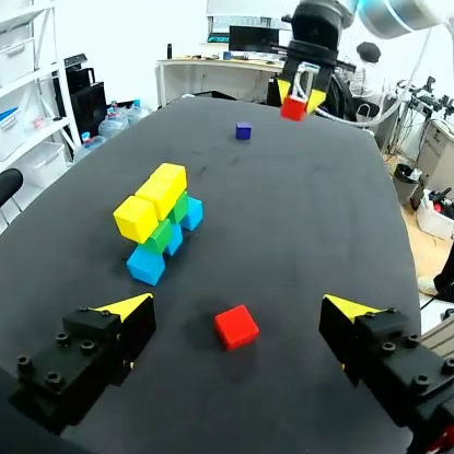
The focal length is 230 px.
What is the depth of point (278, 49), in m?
0.289
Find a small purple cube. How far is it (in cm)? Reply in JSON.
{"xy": [242, 127], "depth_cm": 49.5}
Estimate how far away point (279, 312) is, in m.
0.228
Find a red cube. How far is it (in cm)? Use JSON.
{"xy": [237, 328], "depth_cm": 18.7}
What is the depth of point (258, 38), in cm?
227.1
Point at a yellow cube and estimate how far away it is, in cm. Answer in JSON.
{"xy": [135, 217], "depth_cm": 19.6}
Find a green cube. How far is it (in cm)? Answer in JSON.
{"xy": [159, 239], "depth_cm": 22.7}
